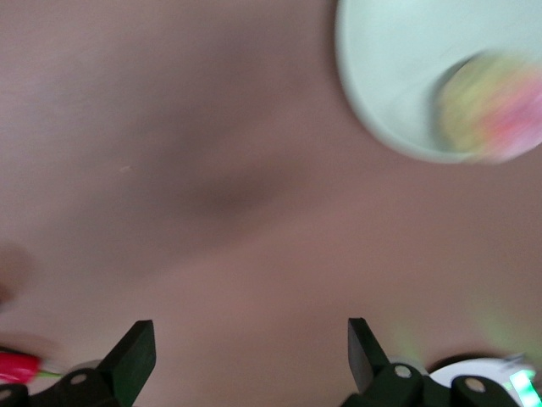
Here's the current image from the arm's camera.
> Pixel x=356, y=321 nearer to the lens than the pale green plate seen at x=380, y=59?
Yes.
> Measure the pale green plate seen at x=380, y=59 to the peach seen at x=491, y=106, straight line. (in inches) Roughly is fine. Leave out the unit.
4
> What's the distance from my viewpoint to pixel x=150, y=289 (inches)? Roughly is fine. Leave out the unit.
17
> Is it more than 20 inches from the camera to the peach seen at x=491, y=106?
No.
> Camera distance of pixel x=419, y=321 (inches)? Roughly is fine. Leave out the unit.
18
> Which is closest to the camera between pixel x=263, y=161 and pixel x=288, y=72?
pixel x=288, y=72
